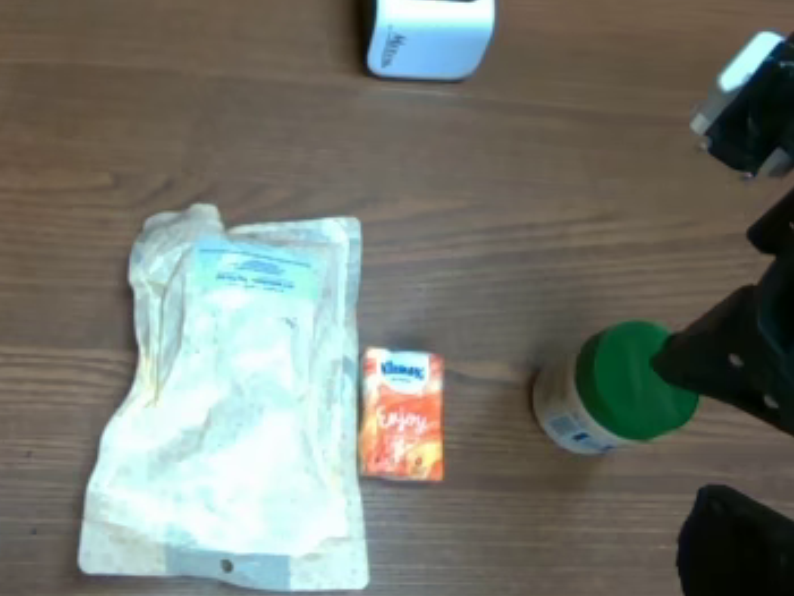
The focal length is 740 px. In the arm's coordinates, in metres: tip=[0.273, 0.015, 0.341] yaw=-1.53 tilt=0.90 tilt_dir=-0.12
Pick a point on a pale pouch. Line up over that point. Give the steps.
Pale pouch: at (223, 501)
Spot straight below the gripper: (201, 571)
Gap right in the image ≈ 0.009 m
Gap up in the image ≈ 0.035 m
Image right, in the arm's axes = (cos(yaw), sin(yaw)) = (cos(-1.53), sin(-1.53)) = (0.041, -0.999)
Image up, in the arm's axes = (-sin(yaw), cos(yaw)) = (0.999, 0.041)
Move = gap right × image right + gap up × image up = 0.009 × (0.041, -0.999) + 0.035 × (0.999, 0.041) = (0.035, -0.008) m
Target = tip + move = (0.273, 0.015) + (0.035, -0.008) = (0.308, 0.007) m
Distance to move = √(0.035² + (-0.008)²) = 0.036 m
Lined up to begin with (within 0.02 m)? 0.036 ≥ 0.02, so no
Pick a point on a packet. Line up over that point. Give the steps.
Packet: at (400, 443)
Spot straight below the gripper: (201, 571)
Gap right in the image ≈ 0.110 m
Gap up in the image ≈ 0.071 m
Image right, in the arm's axes = (cos(yaw), sin(yaw)) = (cos(-1.53), sin(-1.53)) = (0.041, -0.999)
Image up, in the arm's axes = (-sin(yaw), cos(yaw)) = (0.999, 0.041)
Move = gap right × image right + gap up × image up = 0.110 × (0.041, -0.999) + 0.071 × (0.999, 0.041) = (0.075, -0.107) m
Target = tip + move = (0.273, 0.015) + (0.075, -0.107) = (0.348, -0.092) m
Distance to move = √(0.075² + (-0.107)²) = 0.131 m
Lined up to begin with (within 0.02 m)? 0.131 ≥ 0.02, so no
